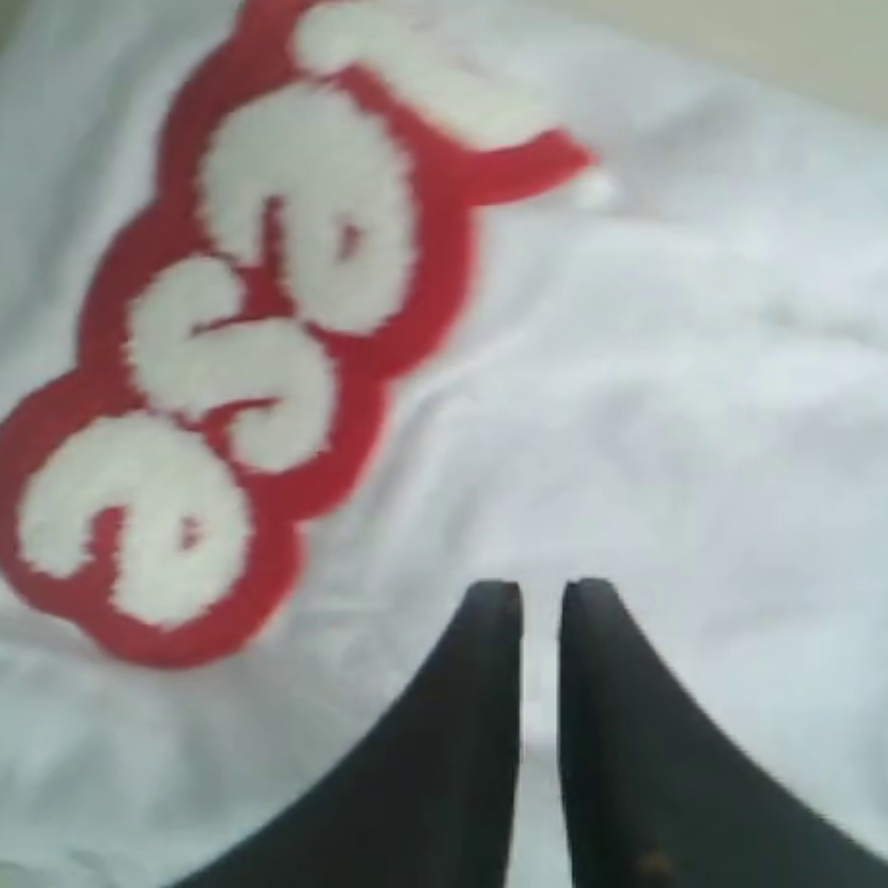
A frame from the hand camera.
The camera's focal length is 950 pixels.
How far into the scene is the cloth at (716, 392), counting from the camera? about 20.7 cm
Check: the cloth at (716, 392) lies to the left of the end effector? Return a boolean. false
